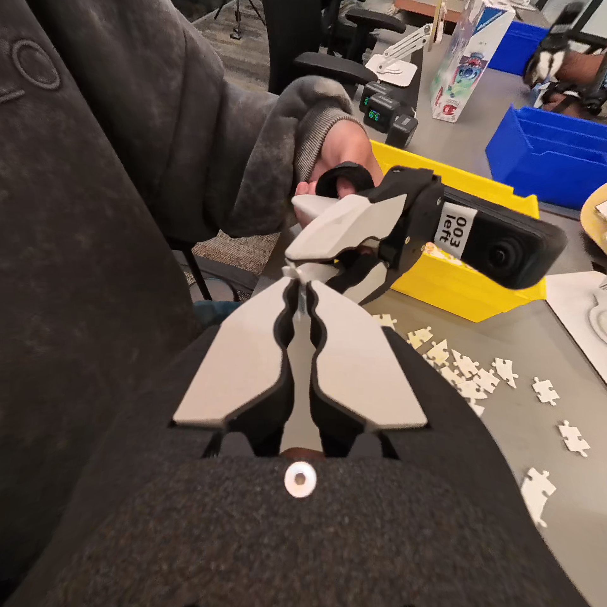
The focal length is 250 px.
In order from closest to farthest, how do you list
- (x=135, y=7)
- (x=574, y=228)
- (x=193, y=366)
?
(x=193, y=366), (x=135, y=7), (x=574, y=228)

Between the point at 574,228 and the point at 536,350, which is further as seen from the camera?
the point at 574,228

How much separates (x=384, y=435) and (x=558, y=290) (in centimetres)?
57.1

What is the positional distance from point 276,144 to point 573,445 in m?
0.497

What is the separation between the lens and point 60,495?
0.192m

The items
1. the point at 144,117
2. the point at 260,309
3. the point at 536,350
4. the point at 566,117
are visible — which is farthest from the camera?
the point at 566,117

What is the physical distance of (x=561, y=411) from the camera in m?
0.339

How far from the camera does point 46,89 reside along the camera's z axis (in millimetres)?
186

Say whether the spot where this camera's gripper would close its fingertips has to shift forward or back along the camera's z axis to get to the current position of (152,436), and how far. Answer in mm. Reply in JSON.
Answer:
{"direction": "back", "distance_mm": 83}

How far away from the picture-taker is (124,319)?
23.1 centimetres

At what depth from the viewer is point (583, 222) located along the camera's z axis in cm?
35.8

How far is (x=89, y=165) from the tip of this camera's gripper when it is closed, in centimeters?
23.6

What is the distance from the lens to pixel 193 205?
0.310m

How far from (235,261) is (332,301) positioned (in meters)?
1.189

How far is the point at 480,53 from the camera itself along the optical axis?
0.625 metres

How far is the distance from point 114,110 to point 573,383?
2.112ft

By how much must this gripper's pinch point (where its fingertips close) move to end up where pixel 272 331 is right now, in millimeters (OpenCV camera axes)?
(-11, 20, -52)

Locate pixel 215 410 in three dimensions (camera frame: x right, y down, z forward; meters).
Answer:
(-0.023, 0.027, 0.065)

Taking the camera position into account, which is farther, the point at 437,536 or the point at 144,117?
the point at 144,117

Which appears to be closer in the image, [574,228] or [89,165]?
[89,165]

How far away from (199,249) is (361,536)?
134.8 cm

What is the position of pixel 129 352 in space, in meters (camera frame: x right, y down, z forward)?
(-0.163, 0.046, 0.239)

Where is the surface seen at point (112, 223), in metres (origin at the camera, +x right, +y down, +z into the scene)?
(-0.185, -0.078, 0.247)

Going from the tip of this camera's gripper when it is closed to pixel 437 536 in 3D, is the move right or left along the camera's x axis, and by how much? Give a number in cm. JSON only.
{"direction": "right", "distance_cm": 2.3}

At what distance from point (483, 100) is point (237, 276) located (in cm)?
112.0

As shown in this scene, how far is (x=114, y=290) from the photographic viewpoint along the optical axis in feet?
0.720

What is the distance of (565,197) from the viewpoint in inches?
22.65
